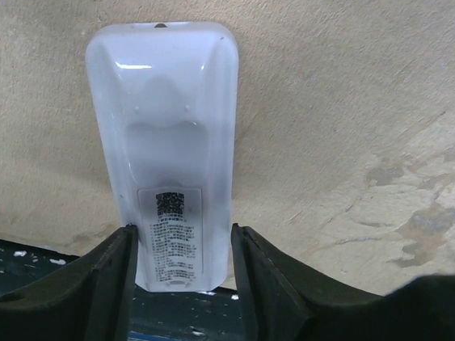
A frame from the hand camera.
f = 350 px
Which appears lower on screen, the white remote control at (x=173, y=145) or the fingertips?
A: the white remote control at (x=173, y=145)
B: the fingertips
B
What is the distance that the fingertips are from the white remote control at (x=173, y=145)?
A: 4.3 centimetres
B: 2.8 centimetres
A
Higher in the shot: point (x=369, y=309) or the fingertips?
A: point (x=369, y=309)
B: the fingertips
B
